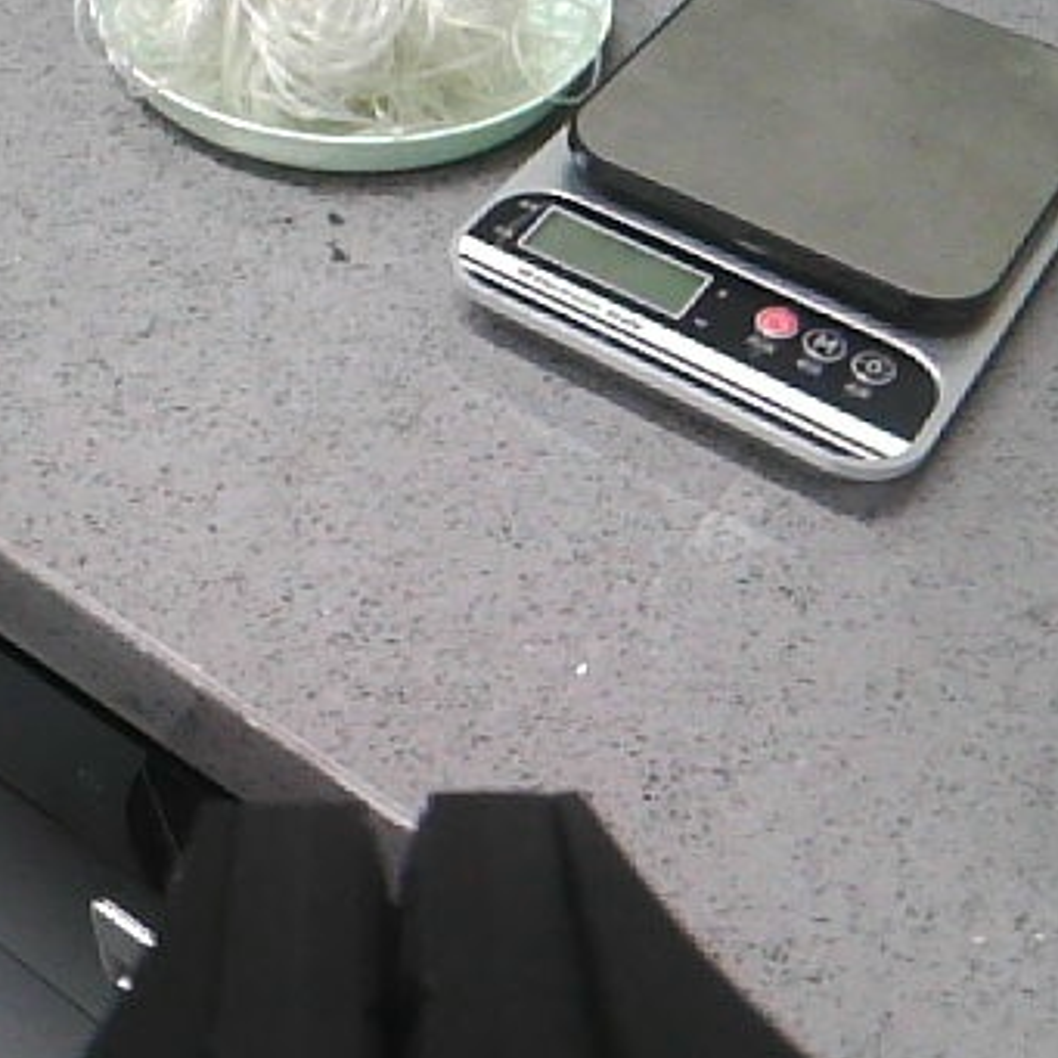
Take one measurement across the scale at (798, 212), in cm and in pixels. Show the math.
True span ≈ 14.1 cm
Opposite edges: (597, 93), (1025, 300)
Apparent span = √((1025 - 597)² + (300 - 93)²) = 475 px
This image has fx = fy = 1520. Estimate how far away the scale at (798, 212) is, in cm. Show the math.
Depth = focal length × true span / apparent span = 1520 × 14.1 / 475 = 45.1 cm
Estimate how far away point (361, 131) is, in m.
0.487
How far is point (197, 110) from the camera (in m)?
0.490
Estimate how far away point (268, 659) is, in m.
0.381
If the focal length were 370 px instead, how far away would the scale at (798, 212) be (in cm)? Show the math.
Depth = focal length × true span / apparent span = 370 × 14.1 / 475 = 11.0 cm
